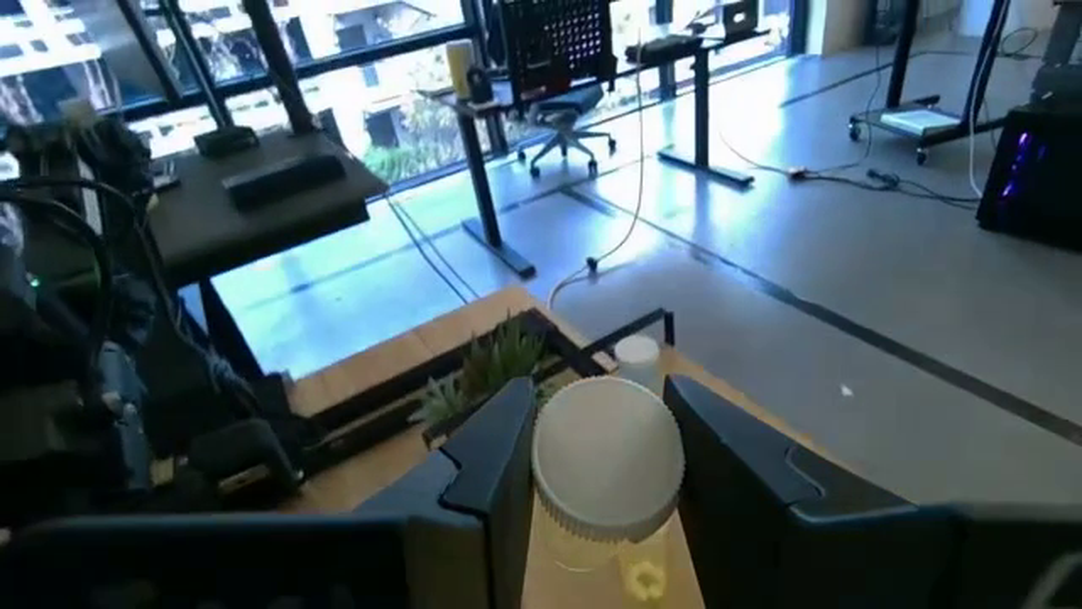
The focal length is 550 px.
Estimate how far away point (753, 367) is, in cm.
185.0
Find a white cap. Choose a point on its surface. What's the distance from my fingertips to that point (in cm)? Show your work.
Where the fingertips would meet: at (605, 398), depth ≈ 10.9 cm
White cap: at (606, 432), depth ≈ 9.2 cm
Forward = object depth - fingertip depth = 9.2 - 10.9 = -1.7 cm
Right of the fingertips ≈ -0.1 cm
Down from the fingertips ≈ 0.3 cm
Distance = √(forward² + right² + down²) = √((-1.7)² + (-0.1)² + 0.3²) = 1.7 cm
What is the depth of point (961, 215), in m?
2.490
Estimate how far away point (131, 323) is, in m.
0.371
